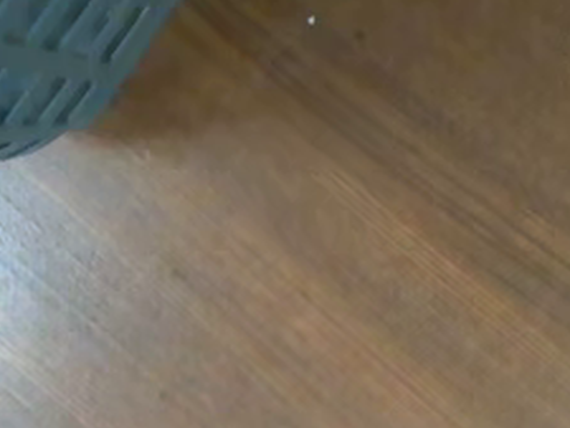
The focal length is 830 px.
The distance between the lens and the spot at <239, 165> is 14.7 inches.
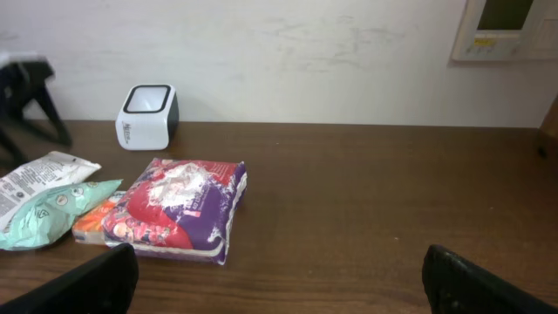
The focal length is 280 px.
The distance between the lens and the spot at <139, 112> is 19.6 inches.
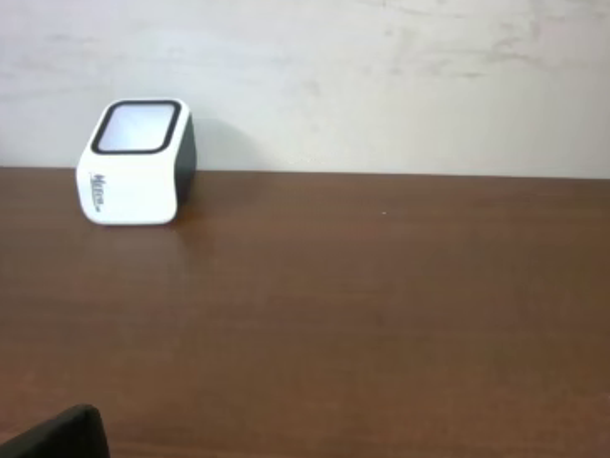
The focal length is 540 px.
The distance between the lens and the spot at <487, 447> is 11.2 inches.
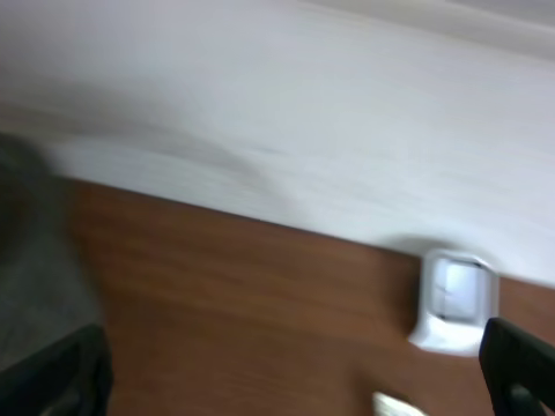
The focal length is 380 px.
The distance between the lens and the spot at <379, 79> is 12.9 inches.
